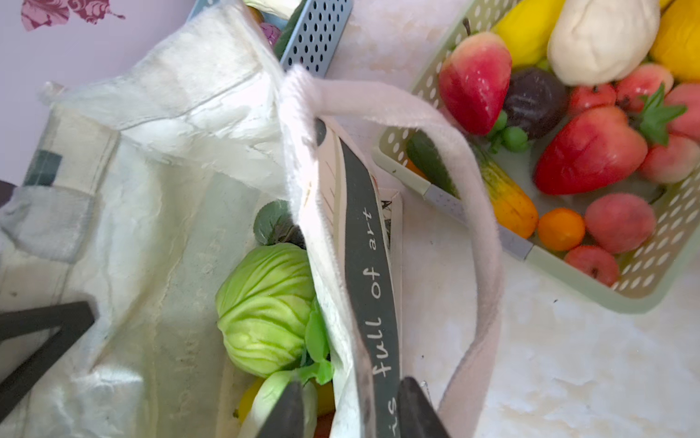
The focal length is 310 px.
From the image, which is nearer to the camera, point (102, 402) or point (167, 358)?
point (102, 402)

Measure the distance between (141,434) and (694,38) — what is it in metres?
0.457

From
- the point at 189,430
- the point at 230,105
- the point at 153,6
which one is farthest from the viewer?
the point at 153,6

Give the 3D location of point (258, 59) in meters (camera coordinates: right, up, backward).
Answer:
(-0.040, 0.066, -0.137)

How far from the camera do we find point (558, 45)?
24.3 cm

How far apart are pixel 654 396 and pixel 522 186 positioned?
6.65 inches

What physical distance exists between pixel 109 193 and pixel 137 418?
0.453ft

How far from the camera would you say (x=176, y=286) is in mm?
252

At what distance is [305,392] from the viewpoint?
21.5 centimetres

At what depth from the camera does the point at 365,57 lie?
1.339ft

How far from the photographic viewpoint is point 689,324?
22.5 cm

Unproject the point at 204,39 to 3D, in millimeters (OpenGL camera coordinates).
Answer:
(-60, 70, -129)

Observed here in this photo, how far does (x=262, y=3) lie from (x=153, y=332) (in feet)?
1.374

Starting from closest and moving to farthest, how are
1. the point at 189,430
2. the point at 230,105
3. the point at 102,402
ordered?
the point at 230,105, the point at 102,402, the point at 189,430

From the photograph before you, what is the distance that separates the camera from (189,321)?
0.261m

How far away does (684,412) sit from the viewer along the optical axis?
0.215 m

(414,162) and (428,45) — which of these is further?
(428,45)

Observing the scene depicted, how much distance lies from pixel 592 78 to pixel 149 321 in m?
0.380

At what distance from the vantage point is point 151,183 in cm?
19.8

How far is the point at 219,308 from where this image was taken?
0.252 meters

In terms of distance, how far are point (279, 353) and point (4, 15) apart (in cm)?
60.7

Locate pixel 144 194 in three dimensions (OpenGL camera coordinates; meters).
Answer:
(-0.129, 0.015, -0.197)

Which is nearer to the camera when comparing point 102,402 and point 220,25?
point 220,25
